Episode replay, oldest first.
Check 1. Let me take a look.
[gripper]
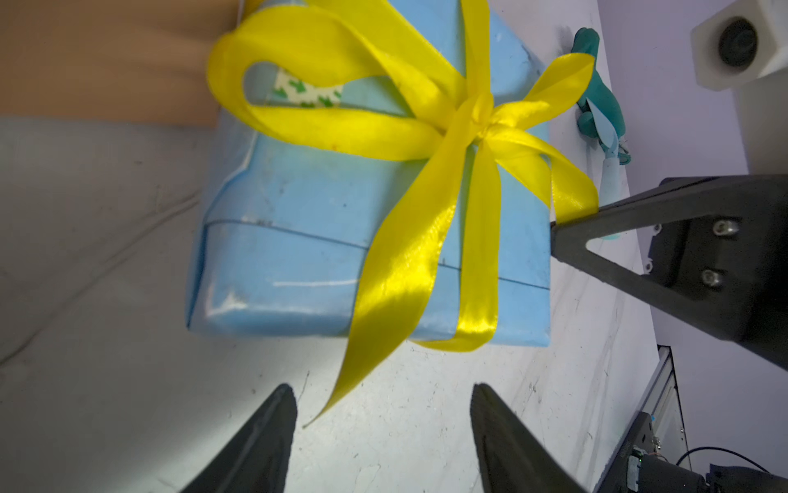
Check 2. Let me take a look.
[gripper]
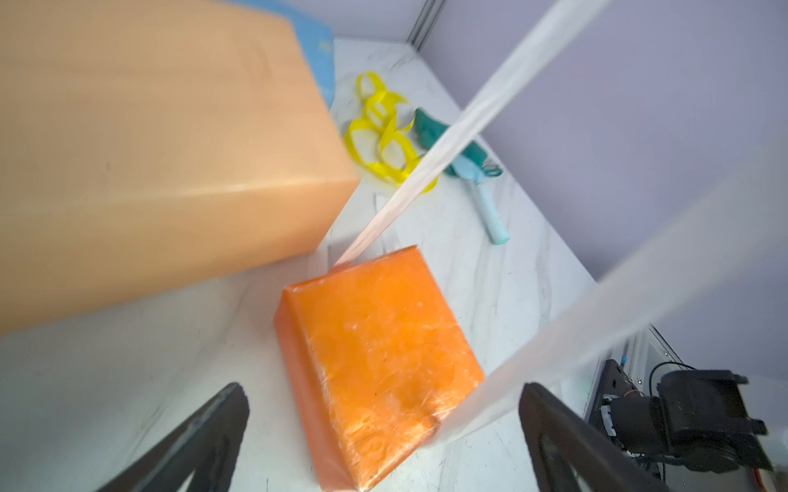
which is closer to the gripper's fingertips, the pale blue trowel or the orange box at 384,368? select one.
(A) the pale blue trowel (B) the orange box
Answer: (B)
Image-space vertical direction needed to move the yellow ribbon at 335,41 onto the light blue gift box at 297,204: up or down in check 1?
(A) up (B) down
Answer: (B)
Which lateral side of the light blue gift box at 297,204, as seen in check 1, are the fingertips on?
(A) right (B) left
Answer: (A)
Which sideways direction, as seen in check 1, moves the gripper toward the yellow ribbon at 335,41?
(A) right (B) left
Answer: (B)
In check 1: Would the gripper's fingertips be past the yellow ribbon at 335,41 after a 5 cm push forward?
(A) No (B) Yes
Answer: (B)
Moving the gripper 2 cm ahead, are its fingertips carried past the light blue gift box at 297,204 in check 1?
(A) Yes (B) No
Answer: (A)
